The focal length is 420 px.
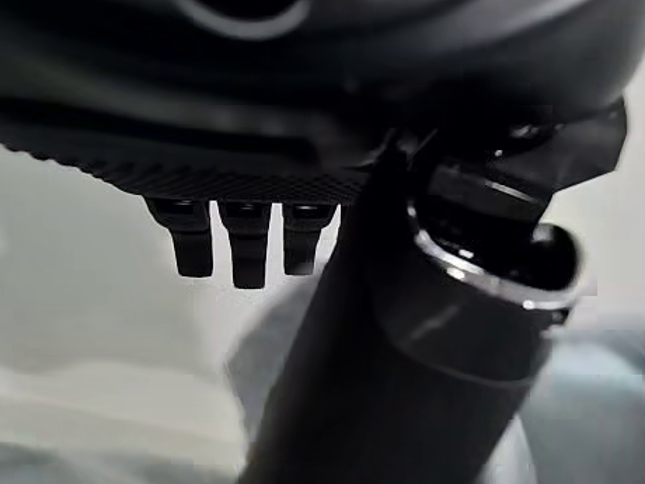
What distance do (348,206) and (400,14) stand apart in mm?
44

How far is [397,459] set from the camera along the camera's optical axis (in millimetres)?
70

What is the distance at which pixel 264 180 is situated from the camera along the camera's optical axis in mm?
76

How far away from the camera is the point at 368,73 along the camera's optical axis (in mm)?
53

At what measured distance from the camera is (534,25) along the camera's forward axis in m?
0.051

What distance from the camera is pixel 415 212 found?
65 millimetres

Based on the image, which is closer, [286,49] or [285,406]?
[286,49]

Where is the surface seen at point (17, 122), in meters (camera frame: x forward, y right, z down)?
(0.059, -0.043, -0.017)

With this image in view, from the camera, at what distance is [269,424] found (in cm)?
8.5

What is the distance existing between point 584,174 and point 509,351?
0.031 meters

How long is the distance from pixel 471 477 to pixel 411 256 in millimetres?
44

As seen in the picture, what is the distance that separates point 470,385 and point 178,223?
0.102 metres

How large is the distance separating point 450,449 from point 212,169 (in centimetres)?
6.1

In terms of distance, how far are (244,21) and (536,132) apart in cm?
4.3

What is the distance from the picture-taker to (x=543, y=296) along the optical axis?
6.1cm

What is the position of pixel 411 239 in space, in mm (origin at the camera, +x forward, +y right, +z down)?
(64, 13, 0)

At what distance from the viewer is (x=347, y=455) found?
72 millimetres

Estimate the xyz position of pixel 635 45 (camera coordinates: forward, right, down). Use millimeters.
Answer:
(66, 45, -28)

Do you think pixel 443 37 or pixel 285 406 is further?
pixel 285 406

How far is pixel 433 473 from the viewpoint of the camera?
0.071 m
